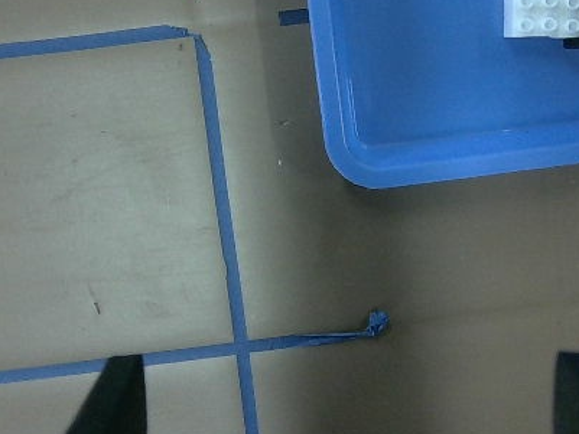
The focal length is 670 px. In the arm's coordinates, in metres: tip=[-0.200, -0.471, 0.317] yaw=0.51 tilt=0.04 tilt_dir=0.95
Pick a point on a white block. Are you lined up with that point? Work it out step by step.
White block: pixel (555, 13)
Where the gripper would land: (305, 157)
Offset right in the image: about 0.172 m
Offset up in the image: about 0.098 m
Image right, in the arm's axes = (cos(yaw), sin(yaw)) = (cos(0.51), sin(0.51)) = (0.873, 0.488)
Image up, in the arm's axes = (-sin(yaw), cos(yaw)) = (-0.488, 0.873)
Move = offset right * image right + offset up * image up = 0.172 * (0.873, 0.488) + 0.098 * (-0.488, 0.873) = (0.102, 0.169) m
New position = tip + move = (-0.200, -0.471) + (0.102, 0.169) = (-0.098, -0.302) m
Length of the move = sqrt(0.102^2 + 0.169^2) = 0.197 m
Lined up (within 0.02 m)? 0.197 >= 0.02, so no
